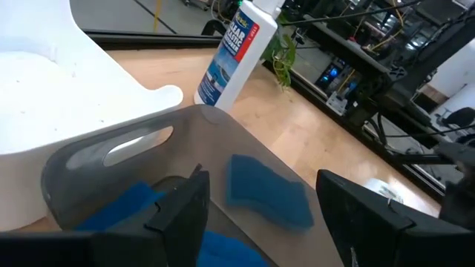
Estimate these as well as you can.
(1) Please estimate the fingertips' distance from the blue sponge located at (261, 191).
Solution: 10.9 centimeters
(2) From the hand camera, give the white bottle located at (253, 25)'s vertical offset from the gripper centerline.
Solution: 8.0 centimeters up
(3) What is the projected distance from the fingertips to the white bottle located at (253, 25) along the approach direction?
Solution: 19.4 centimeters
